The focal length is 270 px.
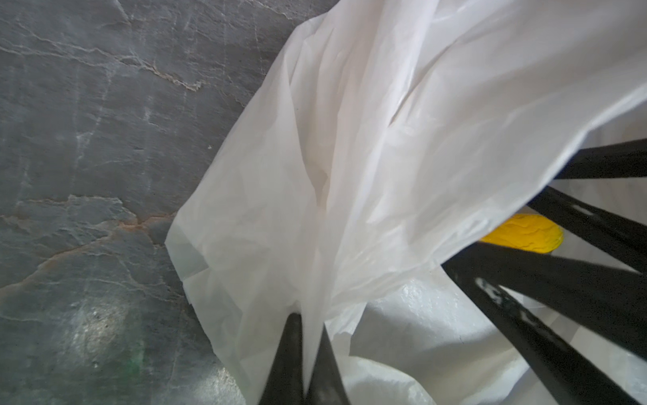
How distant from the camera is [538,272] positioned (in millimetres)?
77

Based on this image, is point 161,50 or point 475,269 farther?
point 161,50

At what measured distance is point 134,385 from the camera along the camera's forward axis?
0.113 meters

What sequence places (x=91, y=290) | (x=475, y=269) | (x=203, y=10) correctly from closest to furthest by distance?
(x=475, y=269) → (x=91, y=290) → (x=203, y=10)

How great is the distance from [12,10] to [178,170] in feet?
0.291

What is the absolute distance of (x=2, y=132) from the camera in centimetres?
9.5

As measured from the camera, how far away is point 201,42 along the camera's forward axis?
0.126m

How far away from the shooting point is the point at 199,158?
12.5cm

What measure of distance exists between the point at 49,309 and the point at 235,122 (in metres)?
0.105

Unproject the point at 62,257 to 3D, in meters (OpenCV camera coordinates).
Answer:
(-0.106, 0.021, 0.103)

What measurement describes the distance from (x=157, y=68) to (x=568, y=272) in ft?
0.541

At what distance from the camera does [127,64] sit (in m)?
0.113

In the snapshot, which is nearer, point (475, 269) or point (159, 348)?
point (475, 269)

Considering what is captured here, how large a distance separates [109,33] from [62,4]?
0.066 ft

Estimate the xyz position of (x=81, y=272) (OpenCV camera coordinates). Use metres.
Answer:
(-0.100, 0.027, 0.106)

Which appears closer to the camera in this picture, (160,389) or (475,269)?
(475,269)

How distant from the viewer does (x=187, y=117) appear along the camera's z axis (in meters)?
0.123

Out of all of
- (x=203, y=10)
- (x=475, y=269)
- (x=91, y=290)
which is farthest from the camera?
(x=203, y=10)

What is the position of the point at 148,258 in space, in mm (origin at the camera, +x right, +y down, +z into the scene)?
(-78, 23, 116)

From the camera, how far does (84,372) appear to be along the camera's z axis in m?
0.106

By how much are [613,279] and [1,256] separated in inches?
7.41

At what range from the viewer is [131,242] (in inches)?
4.45
